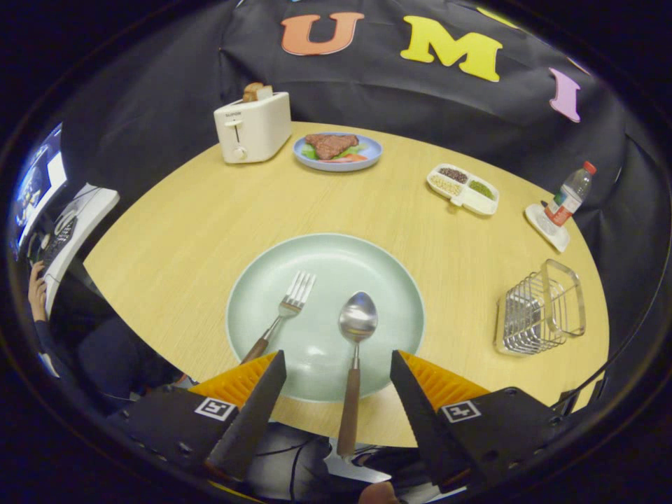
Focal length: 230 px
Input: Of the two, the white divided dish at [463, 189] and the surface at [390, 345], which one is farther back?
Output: The white divided dish at [463, 189], I'd say.
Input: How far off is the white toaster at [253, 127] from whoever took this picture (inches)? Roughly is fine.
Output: 14 in, roughly.
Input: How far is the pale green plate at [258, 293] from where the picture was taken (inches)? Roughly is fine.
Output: 9 in, roughly.
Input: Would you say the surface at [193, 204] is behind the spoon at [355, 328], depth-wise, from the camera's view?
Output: Yes
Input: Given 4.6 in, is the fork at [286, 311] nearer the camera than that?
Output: No
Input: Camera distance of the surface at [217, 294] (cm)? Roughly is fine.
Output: I'd estimate 24 cm.
